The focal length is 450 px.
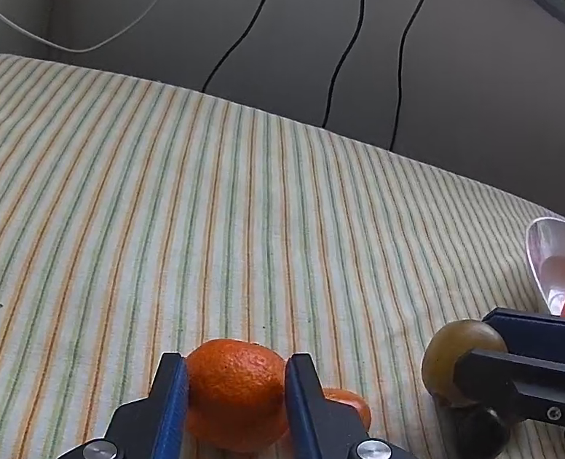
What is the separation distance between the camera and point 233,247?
8.12 inches

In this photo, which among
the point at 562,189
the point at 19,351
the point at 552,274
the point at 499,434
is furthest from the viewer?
the point at 562,189

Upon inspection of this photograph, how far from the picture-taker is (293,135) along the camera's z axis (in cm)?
29.8

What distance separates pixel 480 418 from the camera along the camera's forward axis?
0.517ft

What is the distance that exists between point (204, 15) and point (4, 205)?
310mm

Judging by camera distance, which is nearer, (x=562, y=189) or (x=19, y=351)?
(x=19, y=351)

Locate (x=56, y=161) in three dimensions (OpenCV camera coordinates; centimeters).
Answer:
(-11.5, -3.6, 20.8)

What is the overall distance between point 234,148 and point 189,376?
0.558ft

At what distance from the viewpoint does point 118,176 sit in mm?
214

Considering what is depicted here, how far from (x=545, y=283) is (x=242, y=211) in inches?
7.91

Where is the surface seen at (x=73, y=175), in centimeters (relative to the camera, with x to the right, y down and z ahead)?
(-10.3, -2.8, 20.5)

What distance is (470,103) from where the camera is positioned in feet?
1.60

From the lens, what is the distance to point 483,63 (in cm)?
45.3

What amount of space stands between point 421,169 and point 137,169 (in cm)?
21.5

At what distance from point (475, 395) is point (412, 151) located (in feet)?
1.44

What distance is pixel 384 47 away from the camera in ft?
1.43

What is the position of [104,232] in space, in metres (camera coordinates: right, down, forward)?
(-0.078, 0.001, 0.186)

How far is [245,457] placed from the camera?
13.4 centimetres

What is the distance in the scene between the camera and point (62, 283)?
159 millimetres

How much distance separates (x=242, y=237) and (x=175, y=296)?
0.165 feet

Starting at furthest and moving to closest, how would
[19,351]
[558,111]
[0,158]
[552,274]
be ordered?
1. [558,111]
2. [552,274]
3. [0,158]
4. [19,351]

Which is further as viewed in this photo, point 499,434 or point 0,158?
point 0,158

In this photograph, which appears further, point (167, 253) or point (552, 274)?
point (552, 274)
